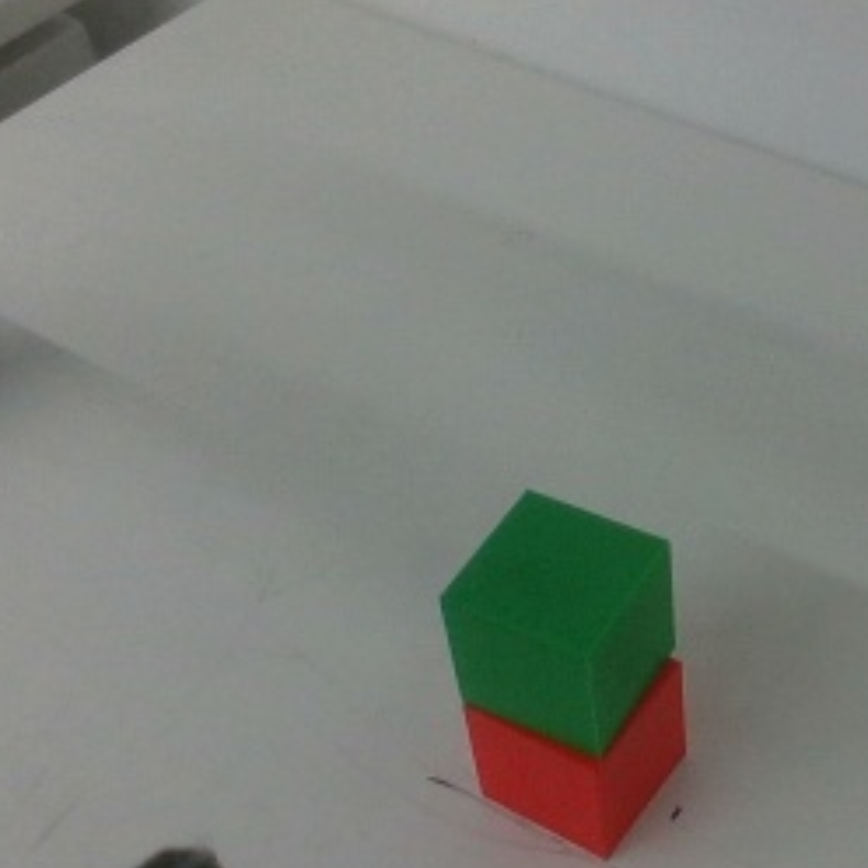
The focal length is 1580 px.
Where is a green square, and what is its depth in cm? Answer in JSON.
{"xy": [558, 600], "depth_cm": 45.5}
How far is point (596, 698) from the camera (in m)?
0.458
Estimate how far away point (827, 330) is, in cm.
68.1
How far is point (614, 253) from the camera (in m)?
0.720
